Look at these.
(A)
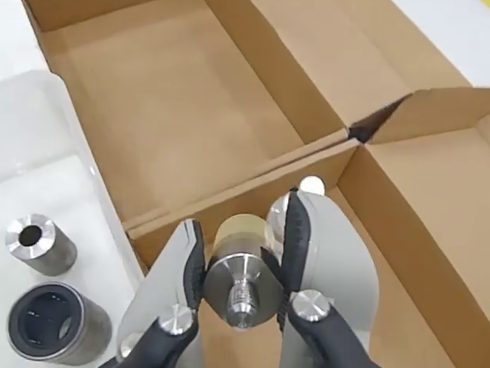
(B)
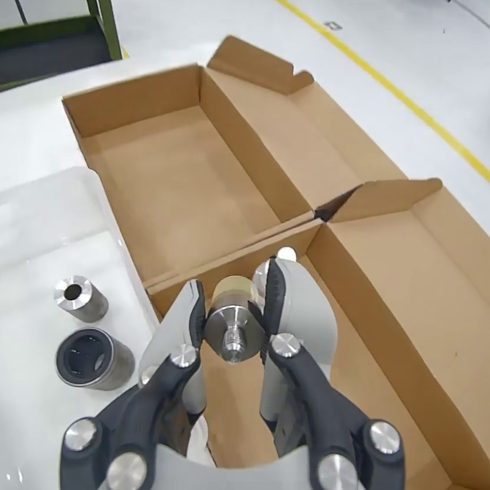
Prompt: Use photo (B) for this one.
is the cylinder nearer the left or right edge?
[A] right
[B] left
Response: B

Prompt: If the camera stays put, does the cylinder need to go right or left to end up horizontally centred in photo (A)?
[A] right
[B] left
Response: A

